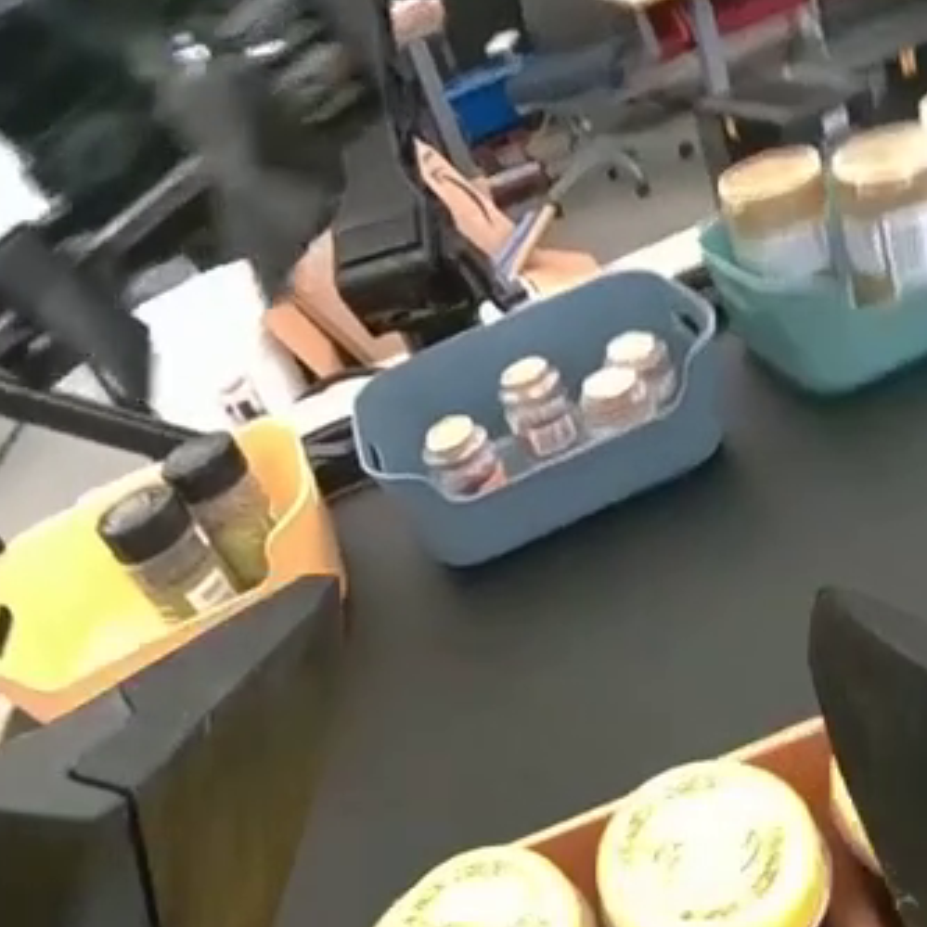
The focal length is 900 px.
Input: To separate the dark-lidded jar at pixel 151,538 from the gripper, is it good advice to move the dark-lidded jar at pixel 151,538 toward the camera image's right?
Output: no
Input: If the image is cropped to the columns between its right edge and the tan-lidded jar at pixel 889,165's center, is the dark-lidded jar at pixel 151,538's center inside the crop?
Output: no
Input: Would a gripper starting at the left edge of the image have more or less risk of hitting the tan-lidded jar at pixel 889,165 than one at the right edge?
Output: less
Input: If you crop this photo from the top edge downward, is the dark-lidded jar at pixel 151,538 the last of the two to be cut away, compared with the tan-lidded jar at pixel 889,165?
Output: yes
